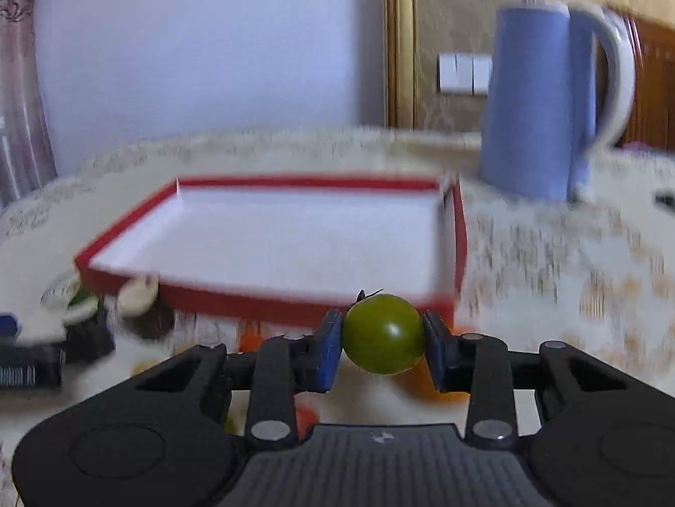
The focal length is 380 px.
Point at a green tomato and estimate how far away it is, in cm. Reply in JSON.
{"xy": [383, 334], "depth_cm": 12.2}
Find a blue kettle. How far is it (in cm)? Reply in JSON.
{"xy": [532, 104], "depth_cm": 37.3}
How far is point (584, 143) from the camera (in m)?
0.368
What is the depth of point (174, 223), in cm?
36.5
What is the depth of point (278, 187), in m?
0.387
